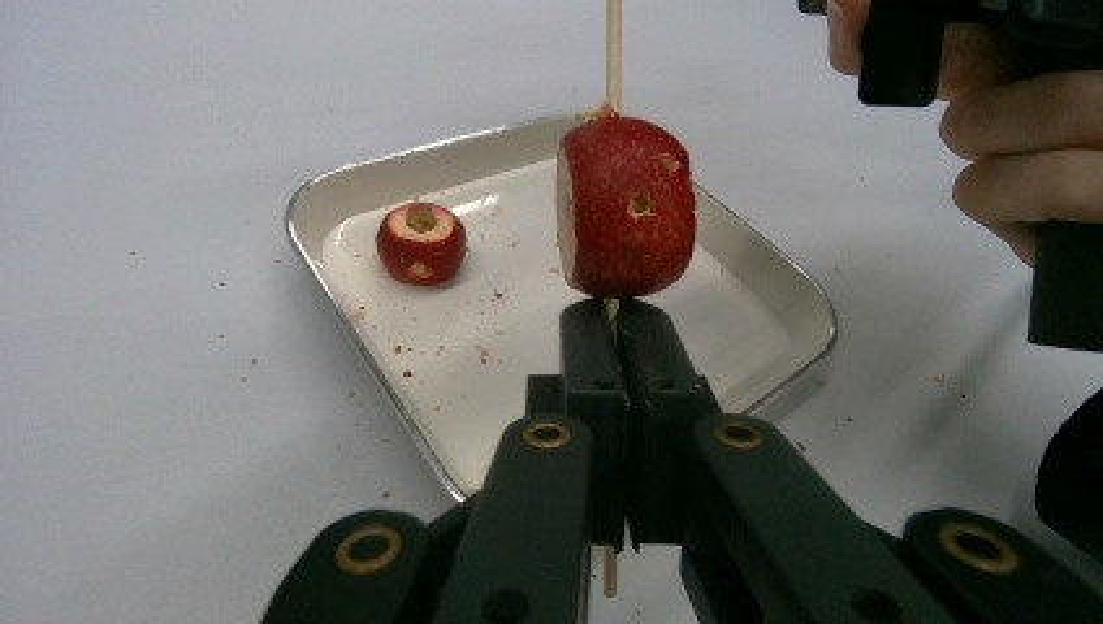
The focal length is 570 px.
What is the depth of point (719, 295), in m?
0.215
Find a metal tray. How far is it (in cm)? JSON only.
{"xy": [453, 341], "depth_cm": 17.9}
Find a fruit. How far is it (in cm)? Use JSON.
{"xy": [422, 235], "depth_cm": 18.4}
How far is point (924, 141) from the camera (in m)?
0.343
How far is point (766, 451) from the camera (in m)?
0.065
